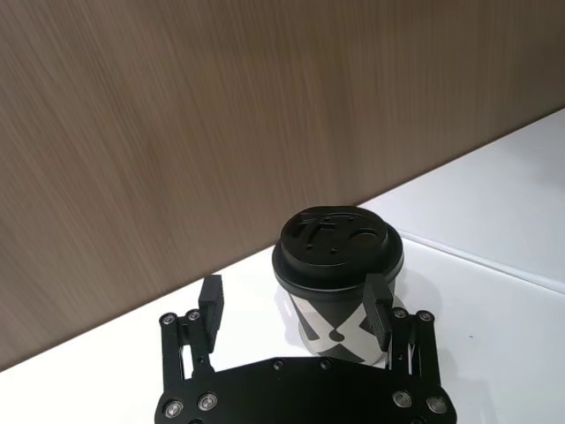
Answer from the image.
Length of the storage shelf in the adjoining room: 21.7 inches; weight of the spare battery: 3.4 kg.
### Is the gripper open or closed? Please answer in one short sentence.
The gripper is open.

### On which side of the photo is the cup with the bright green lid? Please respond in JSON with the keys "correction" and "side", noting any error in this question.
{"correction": "The lid of the cup is black, not bright green.", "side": "right of centre"}

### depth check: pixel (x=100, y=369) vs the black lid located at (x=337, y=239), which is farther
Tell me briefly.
Pixel (x=100, y=369) lies farther out.

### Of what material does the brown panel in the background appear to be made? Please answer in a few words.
Wood or wood-effect laminate

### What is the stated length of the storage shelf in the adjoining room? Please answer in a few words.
21.7 inches

